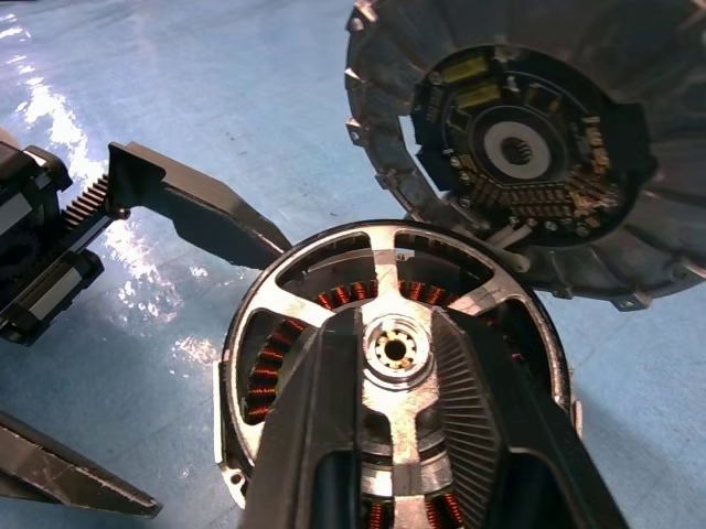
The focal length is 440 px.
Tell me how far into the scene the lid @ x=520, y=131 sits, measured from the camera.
3.9 in.
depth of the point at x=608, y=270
4.2 in.
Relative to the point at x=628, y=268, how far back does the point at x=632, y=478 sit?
1.1 in.
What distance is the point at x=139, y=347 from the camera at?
6.6 in.
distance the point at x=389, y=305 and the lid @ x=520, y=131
2.0 in.
